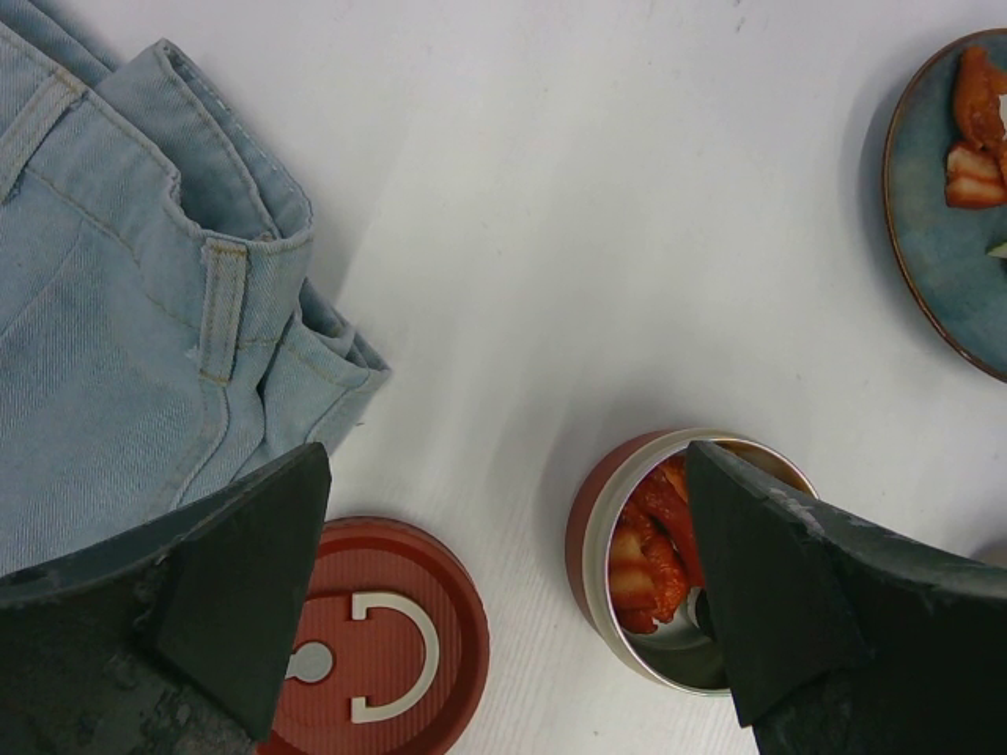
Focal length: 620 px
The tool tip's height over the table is one hundred forty-six millimetres.
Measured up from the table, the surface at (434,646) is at seventeen millimetres.
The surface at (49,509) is twenty-one millimetres above the table.
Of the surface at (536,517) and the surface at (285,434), the surface at (285,434) is higher.
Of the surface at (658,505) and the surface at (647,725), the surface at (658,505) is higher.
